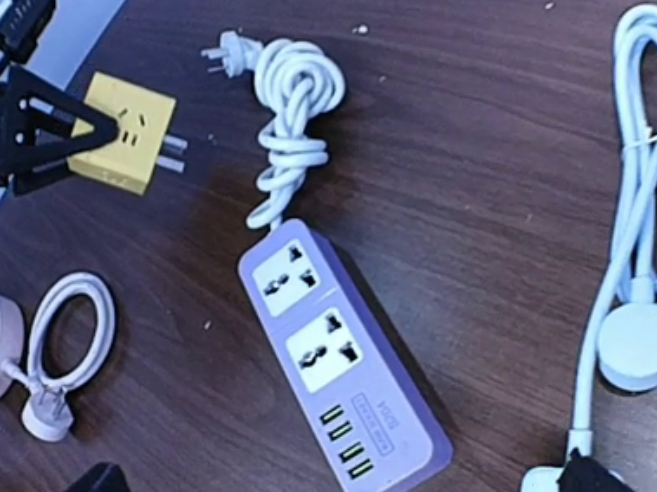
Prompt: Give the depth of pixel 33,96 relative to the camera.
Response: 12.7 in, roughly.

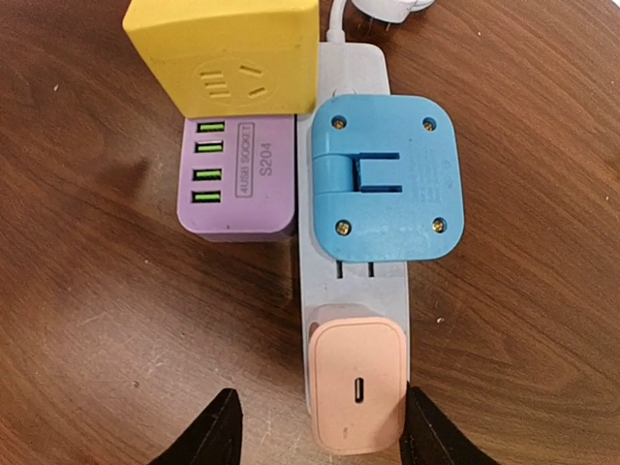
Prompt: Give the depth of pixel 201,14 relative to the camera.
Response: 2.8 in, roughly.

